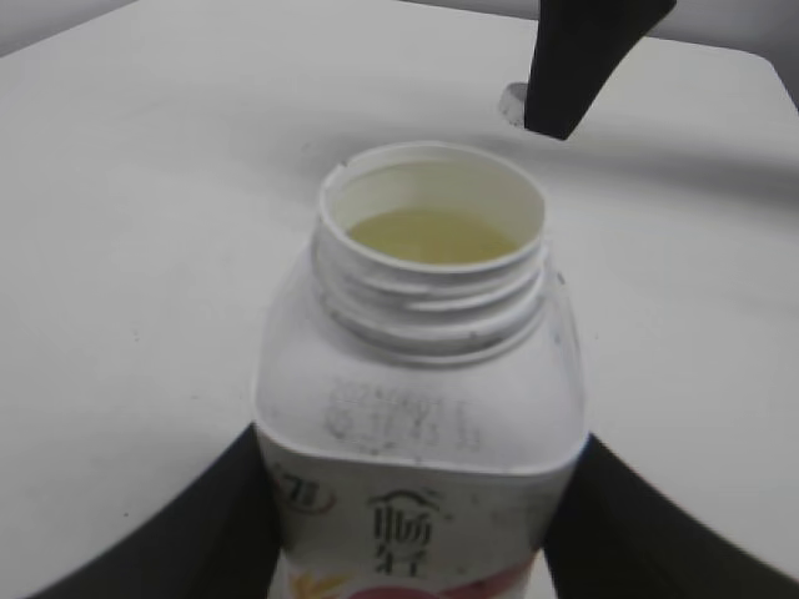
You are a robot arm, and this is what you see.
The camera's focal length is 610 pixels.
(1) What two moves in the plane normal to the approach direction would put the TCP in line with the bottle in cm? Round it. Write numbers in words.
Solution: Right by zero centimetres, then up by three centimetres.
